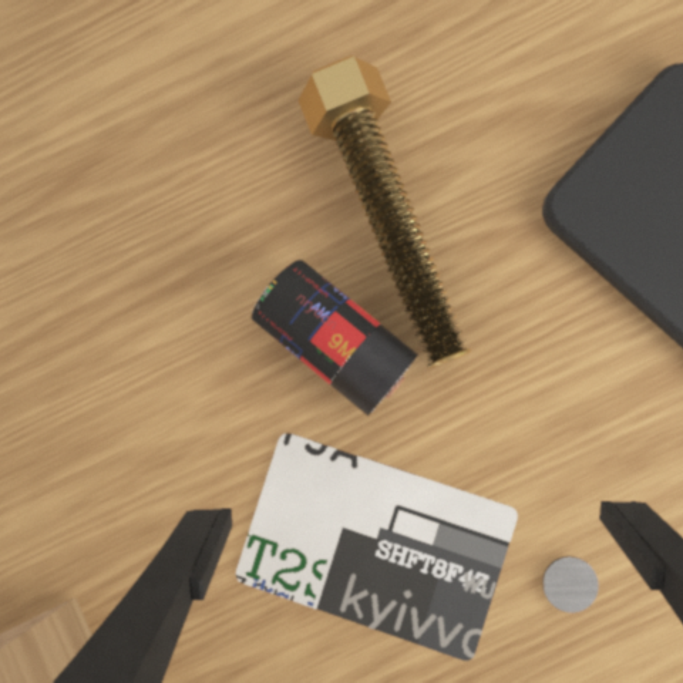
[request] Calculate the gripper-frame translation, excluding approach, that aligns the gripper with the card at [377, 545].
a: left 0.2 inches / up 2.1 inches
b: left 0.2 inches / down 2.1 inches
[reply] b
[request] From the TCP, which is closer: the bolt at [349, 118] or the battery at [333, 336]?
a: the battery
b: the bolt
[reply] a
[request] Relative to the hand, does the coin at [569, 584] fall on the left or right?
a: left
b: right
[reply] b
[request] For a straight-on approach to the surface at [572, 93], what lateral and vertical repositioning does the gripper need first?
a: right 2.5 inches / down 3.8 inches
b: left 2.5 inches / down 3.8 inches
c: right 2.5 inches / up 3.8 inches
d: left 2.5 inches / up 3.8 inches
[reply] c
[request] Depth to the coin at [569, 584], please.
a: 7.9 inches
b: 15.2 inches
c: 29.4 inches
[reply] a
[request] What move in the plane normal to the approach direction makes the tool tip face the surface at [568, 663] head-on?
a: left 2.3 inches / up 3.6 inches
b: left 2.3 inches / down 3.6 inches
c: right 2.3 inches / down 3.6 inches
d: right 2.3 inches / up 3.6 inches
[reply] c
[request] Am I, at my fingertips, closer than 5.8 inches to the surface at [414, 646]?
a: Yes
b: No
[reply] a
[request] Would the hand remain short of the card at [377, 545] following a 4 inches forward move along its axis?
a: No
b: Yes
[reply] a
